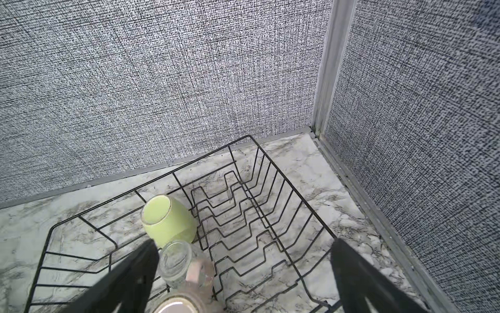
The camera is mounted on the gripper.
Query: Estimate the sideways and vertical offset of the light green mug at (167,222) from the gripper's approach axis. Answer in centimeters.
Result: Move 12.9cm left and 15.6cm down.
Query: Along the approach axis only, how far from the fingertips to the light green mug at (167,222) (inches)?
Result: Approx. 6.3in.
